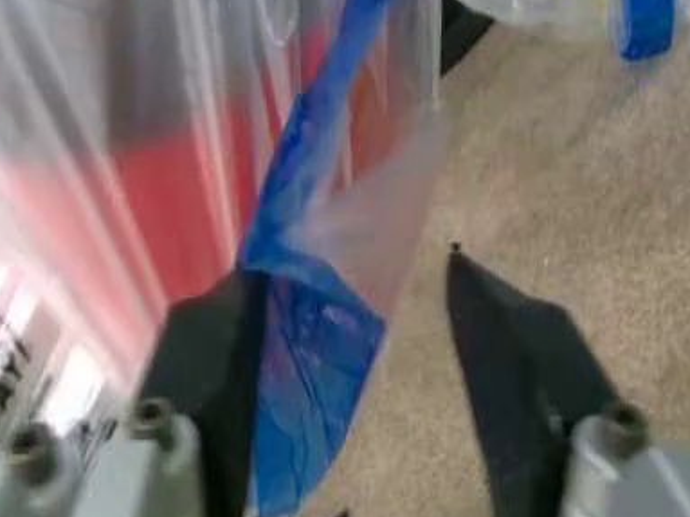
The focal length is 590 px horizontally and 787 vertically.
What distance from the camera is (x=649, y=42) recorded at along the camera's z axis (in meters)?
0.53

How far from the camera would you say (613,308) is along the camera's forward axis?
44.4 centimetres

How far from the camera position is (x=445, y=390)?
0.53 meters

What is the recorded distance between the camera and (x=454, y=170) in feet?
2.29

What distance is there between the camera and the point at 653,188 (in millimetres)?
471

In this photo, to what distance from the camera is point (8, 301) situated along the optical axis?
0.39 m

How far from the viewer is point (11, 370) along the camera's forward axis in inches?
15.32
